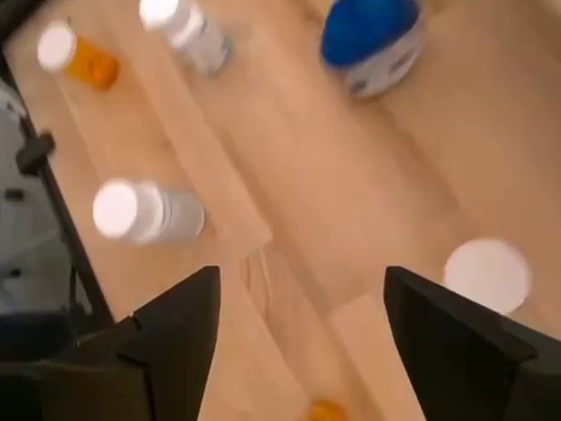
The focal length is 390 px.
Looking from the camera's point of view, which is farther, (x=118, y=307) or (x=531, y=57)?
(x=118, y=307)

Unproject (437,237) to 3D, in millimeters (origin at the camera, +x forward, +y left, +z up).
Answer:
(302, -119, -20)

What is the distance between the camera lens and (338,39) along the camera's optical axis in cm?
25.4

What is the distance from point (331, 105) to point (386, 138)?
0.056 meters

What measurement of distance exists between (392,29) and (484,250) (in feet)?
0.475

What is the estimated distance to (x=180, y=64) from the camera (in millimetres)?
400

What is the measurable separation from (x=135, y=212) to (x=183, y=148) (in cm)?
12.0

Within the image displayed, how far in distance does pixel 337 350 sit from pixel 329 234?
9.4cm

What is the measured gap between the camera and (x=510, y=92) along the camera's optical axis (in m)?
0.294

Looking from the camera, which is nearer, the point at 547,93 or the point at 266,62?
the point at 547,93

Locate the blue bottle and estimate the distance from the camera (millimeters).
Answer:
(369, 36), 246 millimeters

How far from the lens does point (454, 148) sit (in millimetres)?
303

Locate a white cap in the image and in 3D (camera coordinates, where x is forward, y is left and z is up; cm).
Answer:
(486, 272), at (22.7, -11.8, -3.5)

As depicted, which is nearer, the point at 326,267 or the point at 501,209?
the point at 501,209

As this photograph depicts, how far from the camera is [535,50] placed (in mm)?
291

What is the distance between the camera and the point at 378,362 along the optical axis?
0.307m

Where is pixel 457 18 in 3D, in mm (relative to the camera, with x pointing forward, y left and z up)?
(312, -139, 151)

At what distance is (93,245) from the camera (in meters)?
0.416

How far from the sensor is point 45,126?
1.511ft
